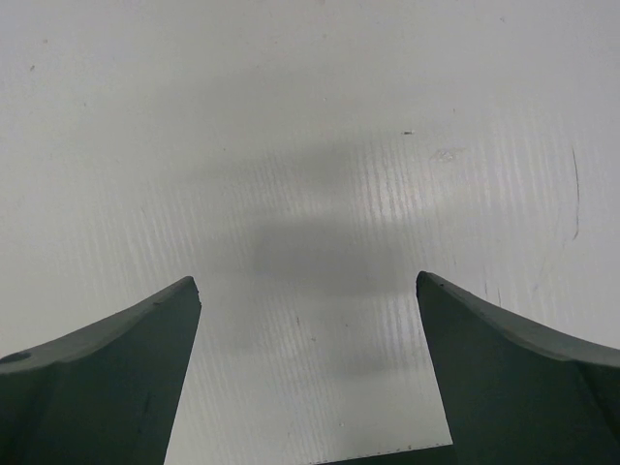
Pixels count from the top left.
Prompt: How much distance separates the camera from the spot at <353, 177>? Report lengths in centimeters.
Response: 20.7

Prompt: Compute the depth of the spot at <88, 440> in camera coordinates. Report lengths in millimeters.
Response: 75

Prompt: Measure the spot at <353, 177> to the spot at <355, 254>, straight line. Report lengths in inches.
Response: 1.7

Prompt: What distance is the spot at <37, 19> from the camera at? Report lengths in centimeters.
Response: 21.1

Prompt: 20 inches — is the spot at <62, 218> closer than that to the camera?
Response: Yes.

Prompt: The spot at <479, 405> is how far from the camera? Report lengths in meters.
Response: 0.096

